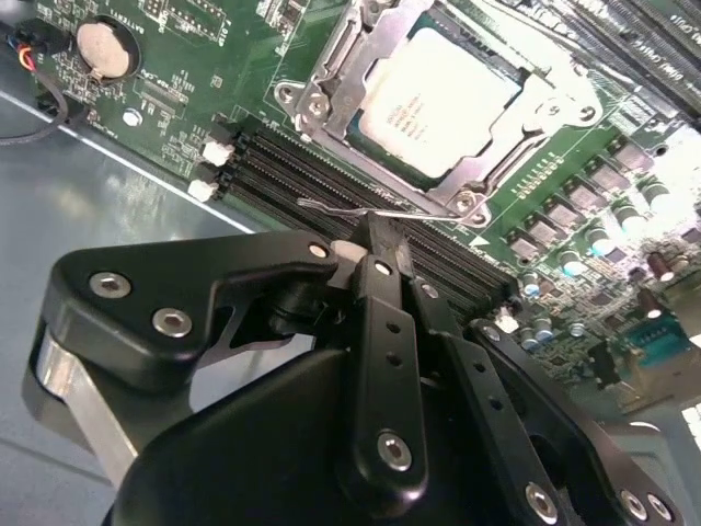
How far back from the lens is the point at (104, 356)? 0.068 meters or so.
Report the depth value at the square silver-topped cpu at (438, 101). It's about 0.152 meters away.
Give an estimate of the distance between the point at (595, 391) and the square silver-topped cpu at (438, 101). My estimate is 0.178 meters.
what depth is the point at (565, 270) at Estimated at 0.187 meters.
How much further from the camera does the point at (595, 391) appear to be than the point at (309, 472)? It's 0.165 meters deeper.
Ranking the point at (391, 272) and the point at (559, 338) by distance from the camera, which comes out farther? My answer is the point at (559, 338).
